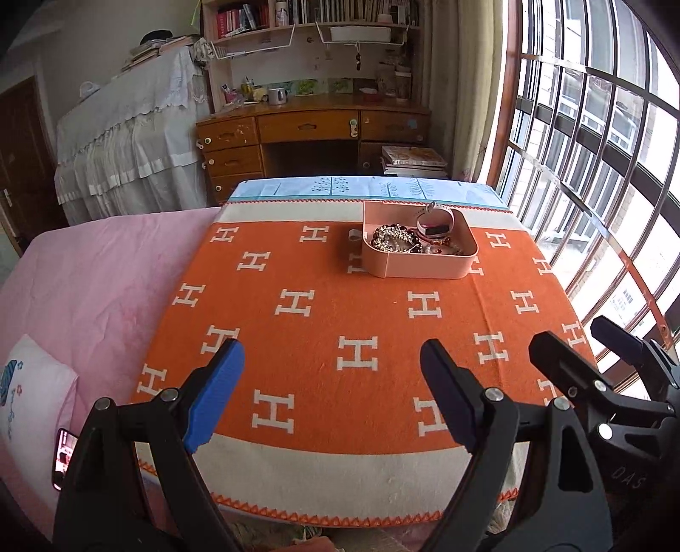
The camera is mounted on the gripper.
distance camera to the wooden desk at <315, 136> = 117.0 centimetres
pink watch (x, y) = <436, 221>
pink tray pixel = <419, 266>
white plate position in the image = No white plate visible
